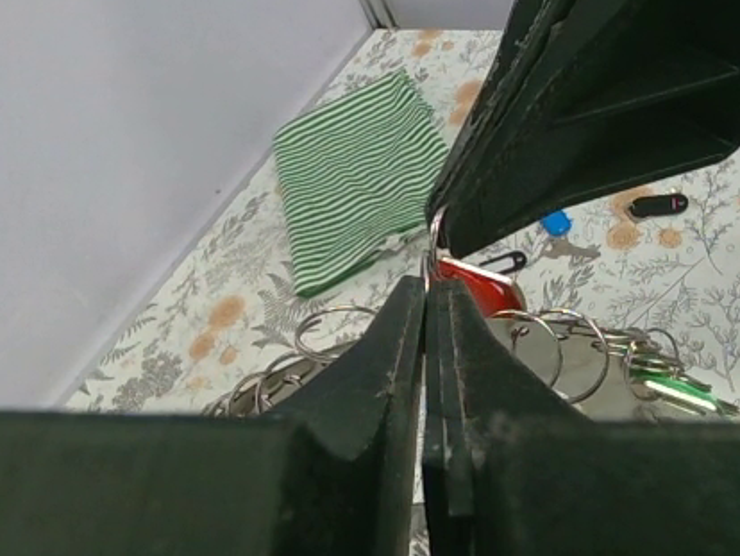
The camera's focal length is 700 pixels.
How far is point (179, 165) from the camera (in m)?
0.80
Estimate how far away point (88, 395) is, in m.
0.69
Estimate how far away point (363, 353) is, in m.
0.10
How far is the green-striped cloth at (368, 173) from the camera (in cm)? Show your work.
Physical size ≈ 18.8 cm
Edge pixels: (286, 215), (441, 138)
Apparent size = √((441 − 286)² + (215 − 138)²) = 173 px
Distance from the camera = focal length × physical size / apparent size = 700 × 18.8 / 173 = 76.1 cm
